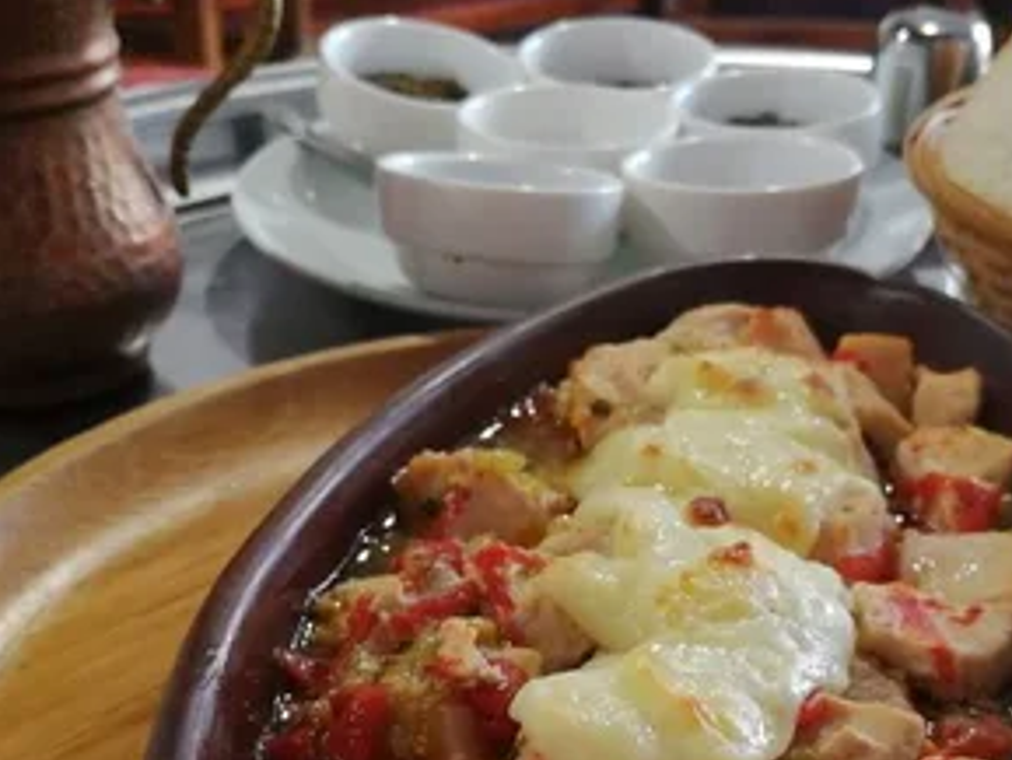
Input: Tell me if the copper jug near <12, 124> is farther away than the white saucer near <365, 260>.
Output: no
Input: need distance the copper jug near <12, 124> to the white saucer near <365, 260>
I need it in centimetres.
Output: 13.8 cm
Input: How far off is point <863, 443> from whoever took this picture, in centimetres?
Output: 57.1 cm
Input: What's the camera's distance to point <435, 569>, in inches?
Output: 20.5 in
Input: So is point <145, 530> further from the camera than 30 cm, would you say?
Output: yes
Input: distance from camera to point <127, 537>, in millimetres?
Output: 585 mm
